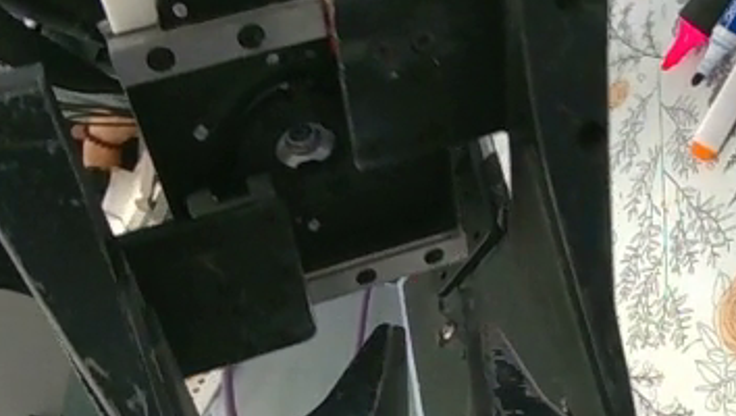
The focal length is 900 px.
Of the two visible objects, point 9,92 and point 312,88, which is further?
point 312,88

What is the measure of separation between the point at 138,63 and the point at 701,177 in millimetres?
303

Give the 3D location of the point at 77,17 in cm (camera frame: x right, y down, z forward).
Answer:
(-7.9, -5.2, 25.6)

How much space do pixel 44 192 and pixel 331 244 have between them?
0.271 ft

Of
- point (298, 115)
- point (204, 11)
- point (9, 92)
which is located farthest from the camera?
point (298, 115)

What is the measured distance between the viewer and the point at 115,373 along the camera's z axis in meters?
0.187

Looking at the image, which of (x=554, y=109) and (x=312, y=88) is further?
(x=312, y=88)

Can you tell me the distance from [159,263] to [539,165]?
93 mm

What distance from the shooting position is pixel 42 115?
0.178 meters

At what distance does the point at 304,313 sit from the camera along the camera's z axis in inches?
9.32

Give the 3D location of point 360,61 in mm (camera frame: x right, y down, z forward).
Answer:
(-1, -32, 201)

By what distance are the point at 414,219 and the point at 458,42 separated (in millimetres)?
59

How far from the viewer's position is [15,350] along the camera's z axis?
2.507 m

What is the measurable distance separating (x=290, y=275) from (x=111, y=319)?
0.176 ft

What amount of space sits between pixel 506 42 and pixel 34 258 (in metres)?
0.110

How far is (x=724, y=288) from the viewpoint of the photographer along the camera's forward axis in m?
0.384

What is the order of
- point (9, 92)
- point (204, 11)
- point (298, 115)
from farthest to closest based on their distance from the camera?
point (298, 115)
point (204, 11)
point (9, 92)

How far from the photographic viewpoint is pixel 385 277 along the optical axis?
0.249 m

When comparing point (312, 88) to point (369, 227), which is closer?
point (312, 88)

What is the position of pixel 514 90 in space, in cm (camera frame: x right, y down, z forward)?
(3.3, -2.7, 20.2)

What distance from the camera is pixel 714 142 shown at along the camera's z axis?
408 millimetres

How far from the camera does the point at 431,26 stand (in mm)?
200

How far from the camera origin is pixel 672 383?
1.294ft
